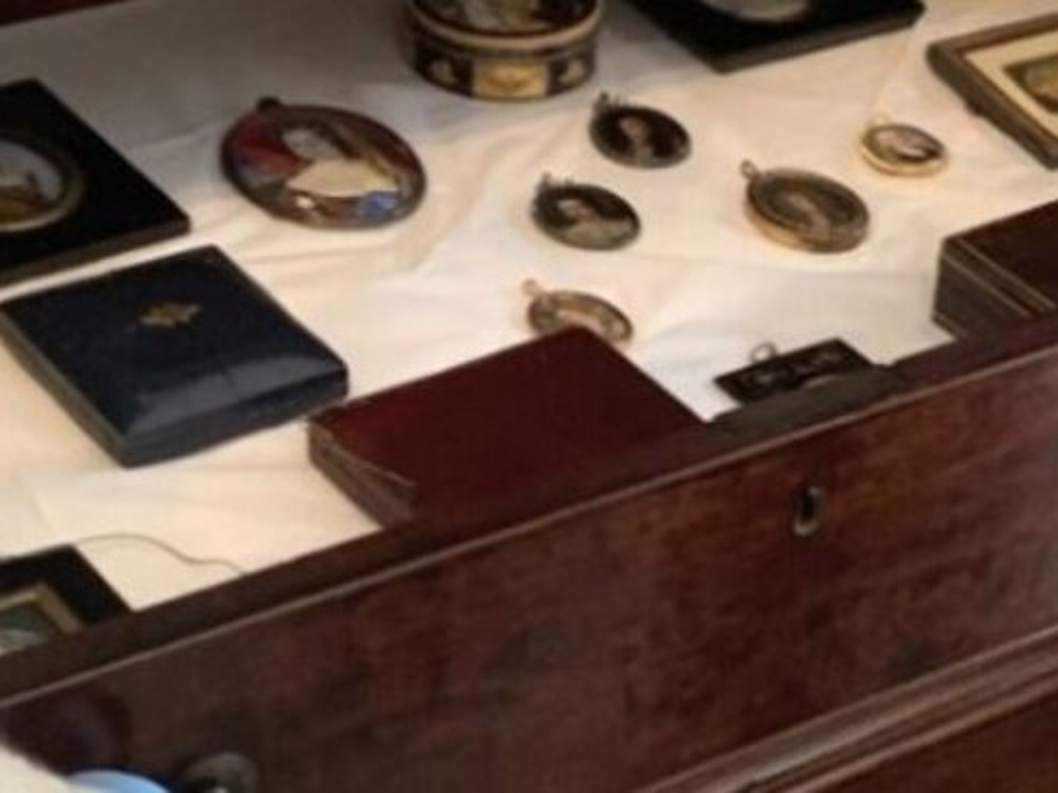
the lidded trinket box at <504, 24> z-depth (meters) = 1.94
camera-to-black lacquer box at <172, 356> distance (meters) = 1.73
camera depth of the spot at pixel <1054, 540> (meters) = 1.66
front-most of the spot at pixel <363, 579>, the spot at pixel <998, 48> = spot at pixel <363, 579>
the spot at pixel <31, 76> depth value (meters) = 1.92
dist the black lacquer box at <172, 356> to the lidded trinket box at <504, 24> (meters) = 0.26
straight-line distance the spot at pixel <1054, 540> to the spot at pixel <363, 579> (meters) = 0.28
